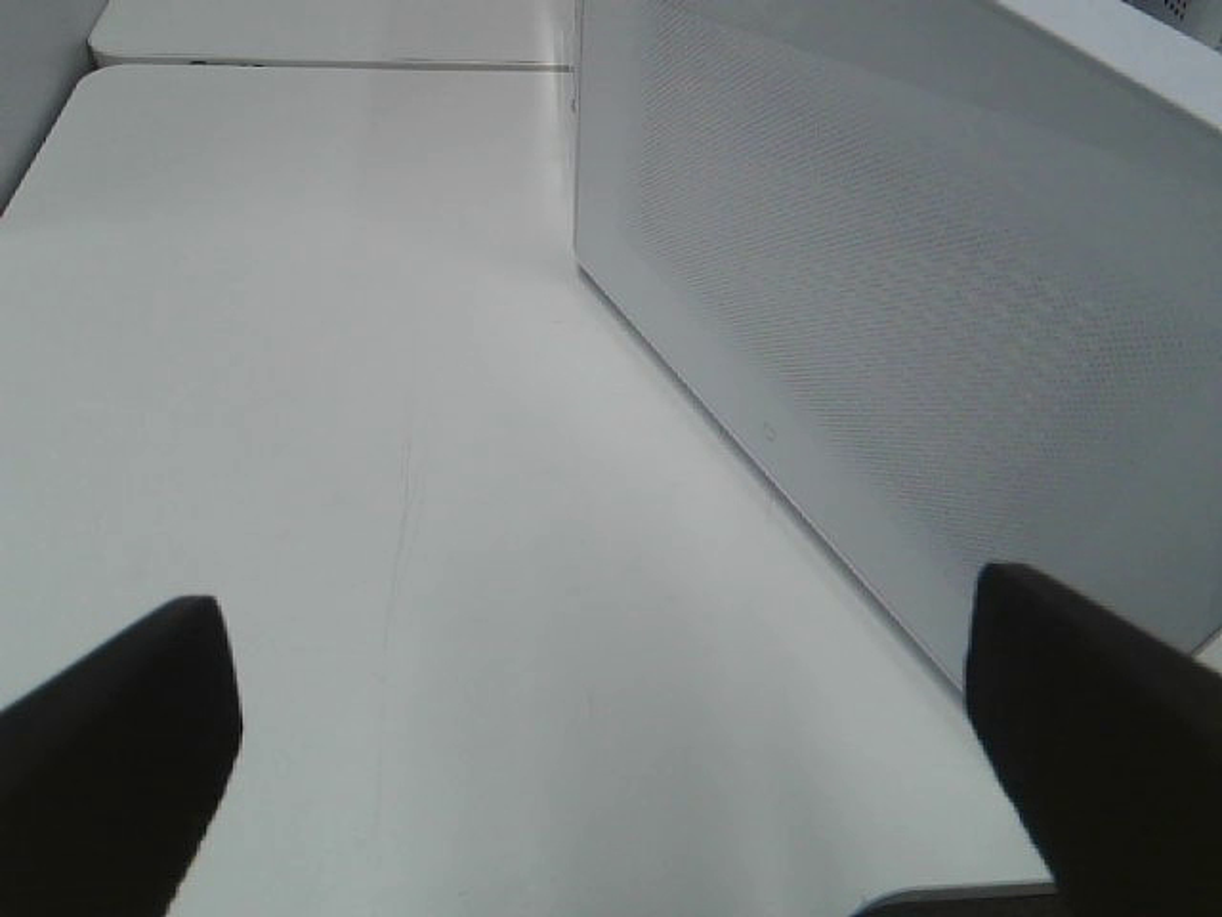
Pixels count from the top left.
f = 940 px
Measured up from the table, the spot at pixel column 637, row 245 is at 2.4 inches.
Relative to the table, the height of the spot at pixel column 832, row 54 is 8.3 inches.
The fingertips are 10.1 inches off the table.
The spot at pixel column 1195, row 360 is 7.8 inches above the table.
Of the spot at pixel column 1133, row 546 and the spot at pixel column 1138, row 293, the spot at pixel column 1138, row 293 is higher.
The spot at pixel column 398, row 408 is 0.0 inches above the table.
